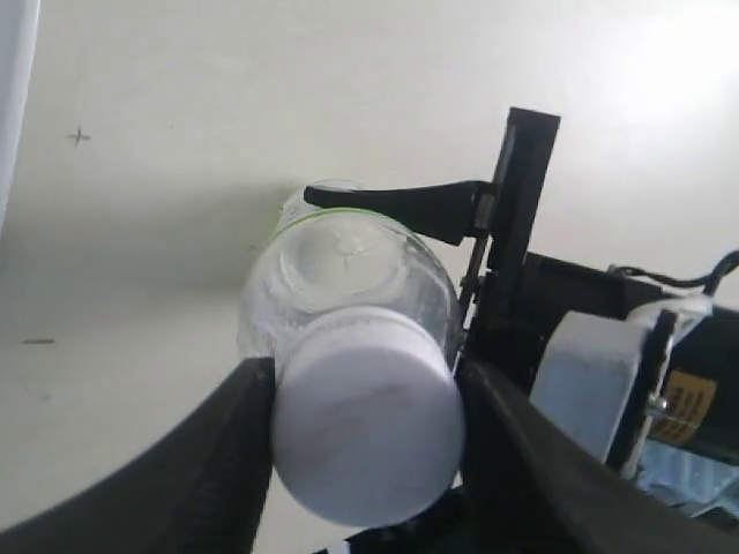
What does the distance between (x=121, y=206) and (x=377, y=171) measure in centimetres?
14.1

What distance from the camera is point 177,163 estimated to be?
287mm

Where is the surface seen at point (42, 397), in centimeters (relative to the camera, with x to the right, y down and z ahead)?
(-16.0, 7.2, 28.2)

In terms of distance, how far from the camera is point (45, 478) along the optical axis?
0.291 meters

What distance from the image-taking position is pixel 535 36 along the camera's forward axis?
1.216 ft

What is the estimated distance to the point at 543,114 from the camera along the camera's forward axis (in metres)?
0.200

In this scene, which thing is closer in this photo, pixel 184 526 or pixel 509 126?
pixel 184 526

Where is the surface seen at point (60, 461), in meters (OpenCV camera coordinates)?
(-0.156, 0.107, 0.293)

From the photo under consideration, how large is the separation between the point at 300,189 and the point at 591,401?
0.690 feet

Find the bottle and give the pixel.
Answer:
(346, 270)

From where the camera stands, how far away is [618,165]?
432 millimetres

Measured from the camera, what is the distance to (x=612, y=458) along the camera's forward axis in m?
0.139

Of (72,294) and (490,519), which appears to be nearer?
(490,519)

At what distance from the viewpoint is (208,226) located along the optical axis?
11.82 inches

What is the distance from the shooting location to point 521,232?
0.642 ft

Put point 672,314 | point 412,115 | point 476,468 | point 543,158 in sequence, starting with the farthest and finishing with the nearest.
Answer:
1. point 412,115
2. point 543,158
3. point 672,314
4. point 476,468

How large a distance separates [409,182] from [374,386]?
0.851 feet

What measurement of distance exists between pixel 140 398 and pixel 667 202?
0.419 m

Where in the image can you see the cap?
(367, 423)
